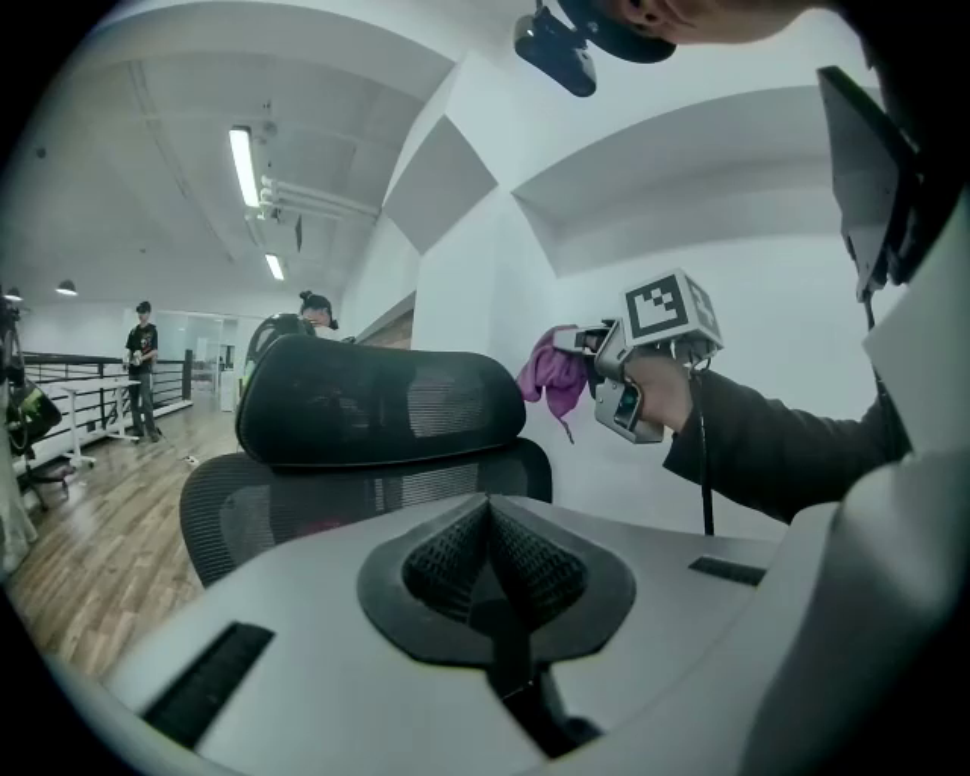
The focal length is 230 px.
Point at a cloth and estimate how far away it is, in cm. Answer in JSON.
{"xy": [556, 373], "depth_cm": 30.3}
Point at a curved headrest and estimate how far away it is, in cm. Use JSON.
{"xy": [322, 402], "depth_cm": 23.2}
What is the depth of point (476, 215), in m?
0.456
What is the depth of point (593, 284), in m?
0.442
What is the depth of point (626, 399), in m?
0.221
